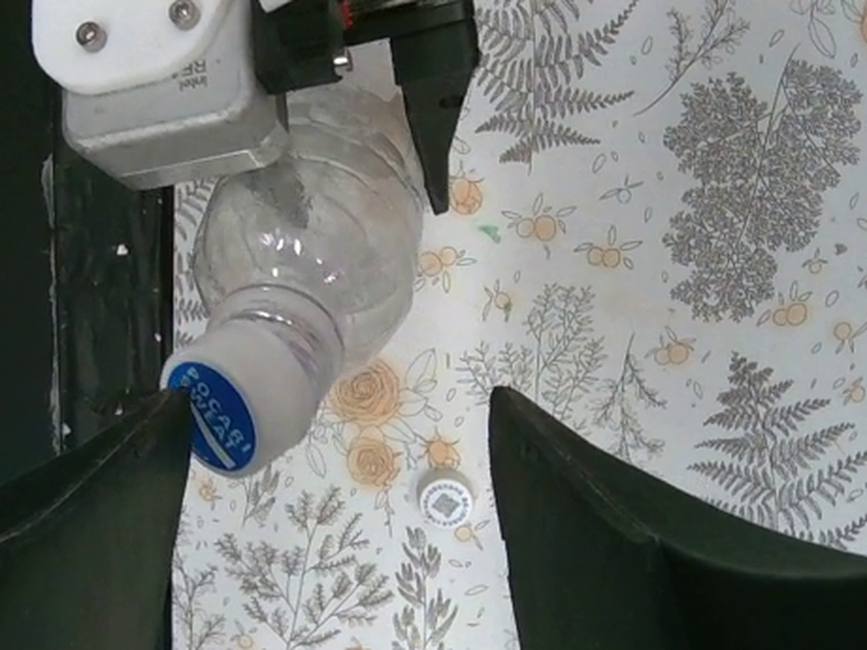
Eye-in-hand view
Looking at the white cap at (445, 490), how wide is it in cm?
2.8
